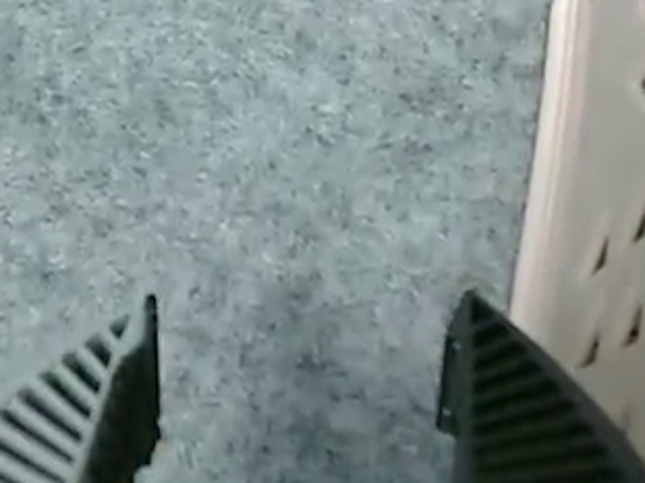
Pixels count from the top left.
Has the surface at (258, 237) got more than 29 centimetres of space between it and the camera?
No
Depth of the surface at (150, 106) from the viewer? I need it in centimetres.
Close to 17.7 centimetres.
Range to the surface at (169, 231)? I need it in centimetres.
Its depth is about 17.4 centimetres.
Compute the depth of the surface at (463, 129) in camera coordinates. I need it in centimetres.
Its depth is about 18.7 centimetres.
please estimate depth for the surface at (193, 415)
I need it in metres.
That's 0.171 metres.
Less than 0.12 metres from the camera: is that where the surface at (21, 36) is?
No
